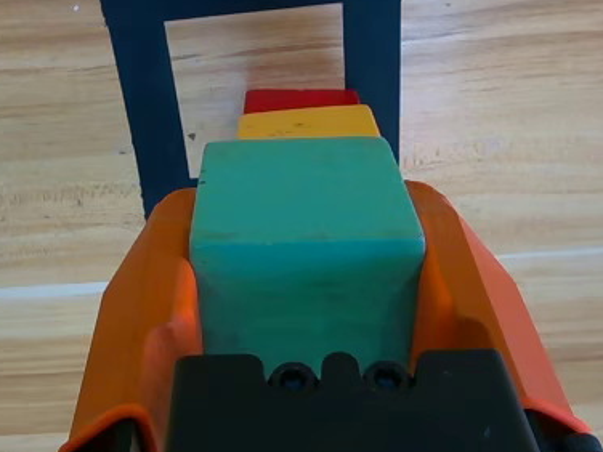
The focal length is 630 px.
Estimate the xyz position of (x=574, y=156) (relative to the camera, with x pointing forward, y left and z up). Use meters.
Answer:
(0.249, -0.105, 0.027)

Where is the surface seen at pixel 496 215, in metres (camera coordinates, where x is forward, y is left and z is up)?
(0.262, -0.079, 0.005)

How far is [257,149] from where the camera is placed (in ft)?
0.44

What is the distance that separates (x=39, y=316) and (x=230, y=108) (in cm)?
13.4

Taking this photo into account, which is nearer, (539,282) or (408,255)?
(408,255)

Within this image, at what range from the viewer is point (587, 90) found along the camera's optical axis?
235 millimetres

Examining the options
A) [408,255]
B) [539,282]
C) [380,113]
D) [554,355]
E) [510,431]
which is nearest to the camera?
[510,431]

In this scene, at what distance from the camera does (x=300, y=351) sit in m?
0.13

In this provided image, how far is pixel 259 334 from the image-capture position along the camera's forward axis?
12.4 cm

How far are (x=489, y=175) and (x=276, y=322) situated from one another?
156 mm

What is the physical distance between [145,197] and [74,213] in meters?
0.03

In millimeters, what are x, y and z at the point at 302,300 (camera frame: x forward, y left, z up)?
(120, 0, -14)

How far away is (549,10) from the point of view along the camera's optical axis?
0.715 feet

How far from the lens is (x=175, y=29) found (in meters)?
0.21

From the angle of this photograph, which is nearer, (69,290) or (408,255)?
(408,255)

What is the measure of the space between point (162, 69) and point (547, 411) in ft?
0.58

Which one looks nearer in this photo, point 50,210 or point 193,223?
point 193,223

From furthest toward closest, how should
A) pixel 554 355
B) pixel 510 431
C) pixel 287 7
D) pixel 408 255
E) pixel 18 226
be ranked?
pixel 554 355 > pixel 18 226 > pixel 287 7 > pixel 408 255 > pixel 510 431

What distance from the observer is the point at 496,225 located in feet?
0.87

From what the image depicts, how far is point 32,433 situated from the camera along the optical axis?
0.32 meters

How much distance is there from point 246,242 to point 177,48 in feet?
0.43

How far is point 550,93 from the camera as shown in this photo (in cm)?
23.5

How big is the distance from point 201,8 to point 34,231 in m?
0.12
